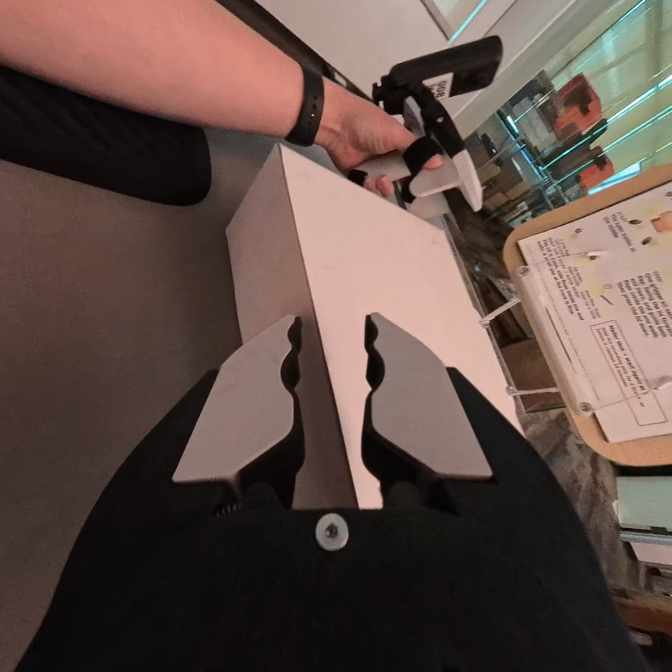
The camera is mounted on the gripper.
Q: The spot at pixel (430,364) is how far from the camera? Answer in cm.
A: approximately 9.5 cm
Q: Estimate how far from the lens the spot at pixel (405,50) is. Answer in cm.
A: approximately 244.0 cm
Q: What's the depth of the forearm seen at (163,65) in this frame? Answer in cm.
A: approximately 20.1 cm
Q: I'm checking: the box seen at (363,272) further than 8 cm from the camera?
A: yes
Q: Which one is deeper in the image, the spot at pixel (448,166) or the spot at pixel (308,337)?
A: the spot at pixel (448,166)
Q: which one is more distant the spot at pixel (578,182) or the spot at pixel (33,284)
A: the spot at pixel (578,182)
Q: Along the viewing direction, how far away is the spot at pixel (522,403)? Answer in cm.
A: approximately 250.1 cm
